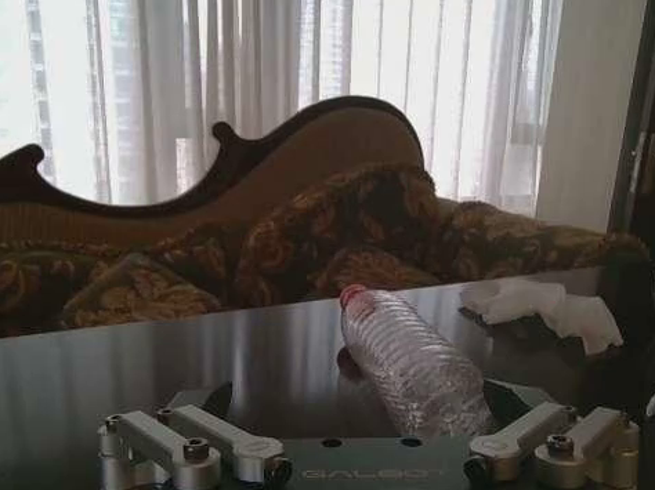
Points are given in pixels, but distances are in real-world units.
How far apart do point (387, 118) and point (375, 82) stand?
29.17 inches

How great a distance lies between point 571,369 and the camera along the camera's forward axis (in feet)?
1.504

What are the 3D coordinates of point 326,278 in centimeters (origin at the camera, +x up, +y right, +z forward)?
(-9.6, -0.4, 157.0)

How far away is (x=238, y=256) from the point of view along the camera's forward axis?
1.613 m

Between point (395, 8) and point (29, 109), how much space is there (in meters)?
1.656

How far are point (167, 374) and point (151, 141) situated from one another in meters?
1.951

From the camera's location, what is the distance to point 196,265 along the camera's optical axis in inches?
60.48

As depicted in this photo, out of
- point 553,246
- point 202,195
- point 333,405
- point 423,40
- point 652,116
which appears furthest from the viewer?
point 423,40

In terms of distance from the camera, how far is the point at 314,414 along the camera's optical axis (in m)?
0.361

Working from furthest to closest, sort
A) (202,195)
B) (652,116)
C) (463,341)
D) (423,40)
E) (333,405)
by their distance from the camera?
(423,40) > (652,116) > (202,195) > (463,341) > (333,405)

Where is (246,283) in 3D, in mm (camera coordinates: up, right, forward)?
(-112, -235, 1573)

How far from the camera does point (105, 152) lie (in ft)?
6.990

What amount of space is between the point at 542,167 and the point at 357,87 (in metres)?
0.953

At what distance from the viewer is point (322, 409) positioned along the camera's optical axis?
1.208ft

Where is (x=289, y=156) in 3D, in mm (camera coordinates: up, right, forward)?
(295, -129, 1832)

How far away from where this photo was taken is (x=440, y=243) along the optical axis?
178.9cm

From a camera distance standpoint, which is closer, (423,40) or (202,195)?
(202,195)

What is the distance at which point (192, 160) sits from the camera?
7.553ft

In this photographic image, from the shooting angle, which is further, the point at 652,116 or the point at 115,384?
the point at 652,116

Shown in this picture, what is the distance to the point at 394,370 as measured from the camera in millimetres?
347

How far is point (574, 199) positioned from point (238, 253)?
1.614 metres

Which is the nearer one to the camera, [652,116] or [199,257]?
[199,257]

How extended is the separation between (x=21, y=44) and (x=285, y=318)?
189.4 cm
